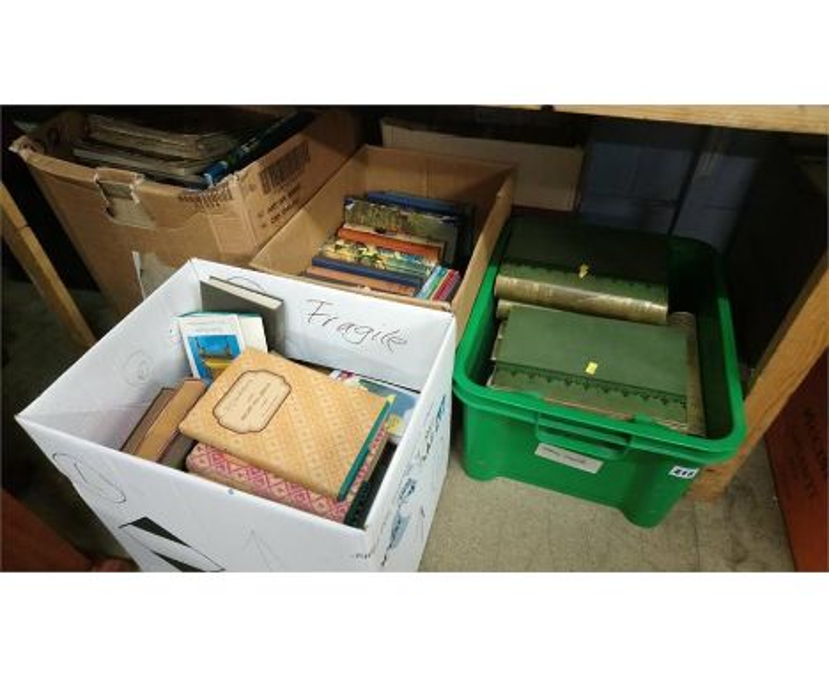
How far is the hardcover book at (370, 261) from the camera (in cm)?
104.4
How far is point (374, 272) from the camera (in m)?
1.01
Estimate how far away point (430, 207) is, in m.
1.13
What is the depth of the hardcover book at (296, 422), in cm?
65.1
